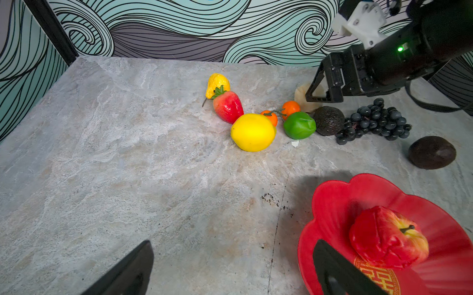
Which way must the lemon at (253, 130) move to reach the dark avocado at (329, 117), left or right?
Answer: right
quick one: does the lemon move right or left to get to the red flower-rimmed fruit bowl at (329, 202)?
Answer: right
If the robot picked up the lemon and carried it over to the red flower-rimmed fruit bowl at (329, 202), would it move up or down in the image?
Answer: down
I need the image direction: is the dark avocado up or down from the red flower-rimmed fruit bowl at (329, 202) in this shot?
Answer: up
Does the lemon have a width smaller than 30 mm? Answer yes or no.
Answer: No.
